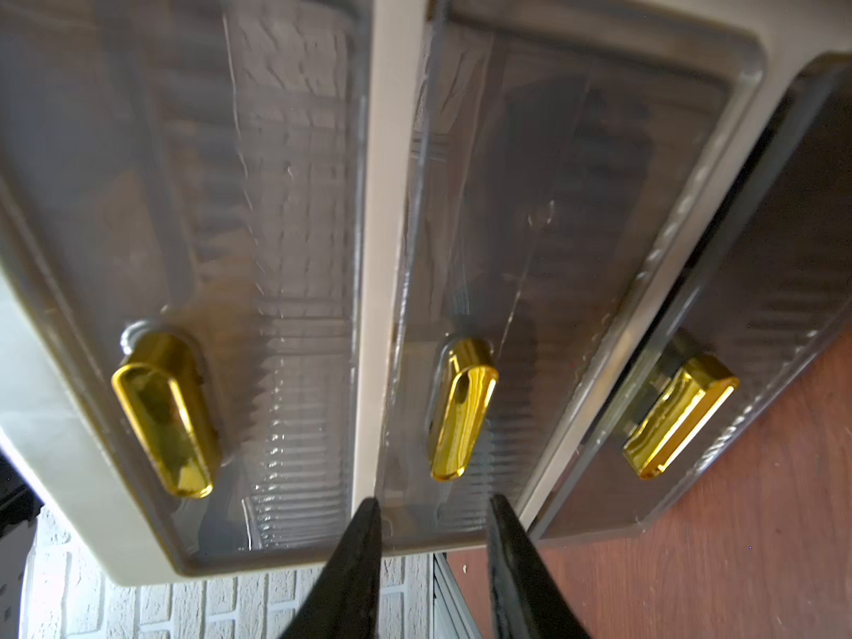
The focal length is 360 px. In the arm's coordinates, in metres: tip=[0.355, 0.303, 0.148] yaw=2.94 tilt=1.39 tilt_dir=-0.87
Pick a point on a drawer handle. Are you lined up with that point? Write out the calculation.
Drawer handle: at (700, 387)
Where the gripper would land if lowered straight down: (816, 491)
Error right in the image ≈ 0.017 m (as if seen from straight overhead; perspective puts the point's pixel left of the landing spot)
Error up in the image ≈ 0.032 m
Image right, in the arm's axes = (cos(yaw), sin(yaw)) = (cos(2.94), sin(2.94)) = (-0.980, 0.200)
Image up, in the arm's axes = (-sin(yaw), cos(yaw)) = (-0.200, -0.980)
Move = error right · image right + error up · image up = 0.017 · (-0.980, 0.200) + 0.032 · (-0.200, -0.980) = (-0.023, -0.028) m
New position = tip + move = (0.355, 0.303) + (-0.023, -0.028) = (0.332, 0.275) m
Distance to move = √((-0.023)² + (-0.028)²) = 0.036 m
Lined up (within 0.02 m)? 0.036 ≥ 0.02, so no
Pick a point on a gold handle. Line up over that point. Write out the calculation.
Gold handle: at (157, 380)
Where the gripper would land if lowered straight down: (816, 491)
Error right in the image ≈ 0.011 m (as if seen from straight overhead; perspective puts the point's pixel left of the landing spot)
Error up in the image ≈ 0.032 m
Image right, in the arm's axes = (cos(yaw), sin(yaw)) = (cos(2.94), sin(2.94)) = (-0.980, 0.200)
Image up, in the arm's axes = (-sin(yaw), cos(yaw)) = (-0.200, -0.980)
Move = error right · image right + error up · image up = 0.011 · (-0.980, 0.200) + 0.032 · (-0.200, -0.980) = (-0.017, -0.029) m
New position = tip + move = (0.355, 0.303) + (-0.017, -0.029) = (0.338, 0.274) m
Distance to move = √((-0.017)² + (-0.029)²) = 0.034 m
Lined up before the move (within 0.02 m)? 0.034 ≥ 0.02, so no
